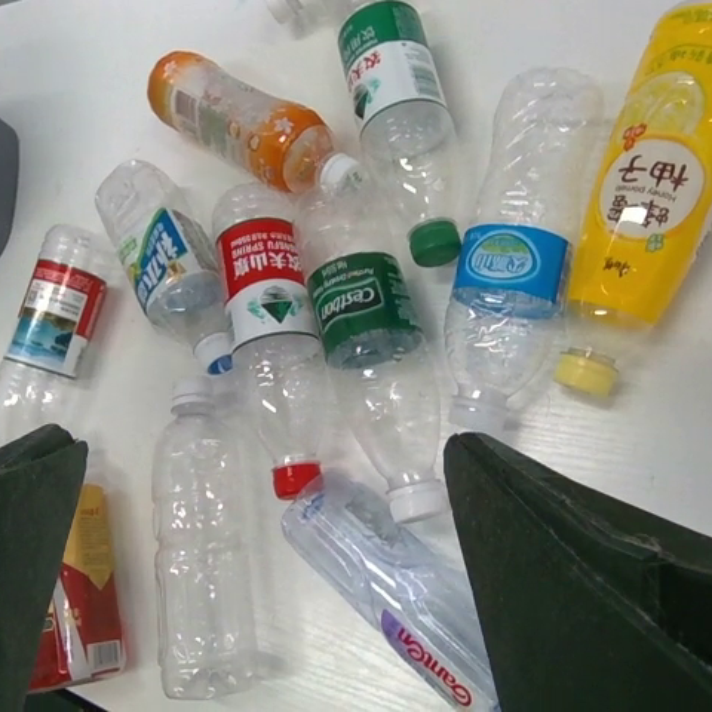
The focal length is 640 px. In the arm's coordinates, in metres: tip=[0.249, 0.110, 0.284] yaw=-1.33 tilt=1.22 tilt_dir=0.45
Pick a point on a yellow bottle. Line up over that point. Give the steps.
Yellow bottle: at (711, 66)
Going straight down, the gripper lands at: (491, 503)
Offset right in the image ≈ 0.140 m
Offset up in the image ≈ 0.211 m
Image right, in the arm's axes = (cos(yaw), sin(yaw)) = (cos(-1.33), sin(-1.33)) = (0.238, -0.971)
Image up, in the arm's axes = (-sin(yaw), cos(yaw)) = (0.971, 0.238)
Move = offset right · image right + offset up · image up = 0.140 · (0.238, -0.971) + 0.211 · (0.971, 0.238) = (0.238, -0.086) m
Target = tip + move = (0.249, 0.110) + (0.238, -0.086) = (0.487, 0.024) m
Length of the move = √(0.238² + (-0.086)²) = 0.253 m
Already lined up (within 0.02 m)? 0.253 ≥ 0.02, so no
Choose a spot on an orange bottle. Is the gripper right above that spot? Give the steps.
Orange bottle: at (257, 129)
Going straight down, the gripper lands at: (491, 503)
Offset right in the image ≈ -0.130 m
Offset up in the image ≈ 0.266 m
Image right, in the arm's axes = (cos(yaw), sin(yaw)) = (cos(-1.33), sin(-1.33)) = (0.238, -0.971)
Image up, in the arm's axes = (-sin(yaw), cos(yaw)) = (0.971, 0.238)
Move = offset right · image right + offset up · image up = -0.130 · (0.238, -0.971) + 0.266 · (0.971, 0.238) = (0.227, 0.190) m
Target = tip + move = (0.249, 0.110) + (0.227, 0.190) = (0.476, 0.300) m
Length of the move = √(0.227² + 0.190²) = 0.296 m
Lined up (within 0.02 m)? 0.296 ≥ 0.02, so no
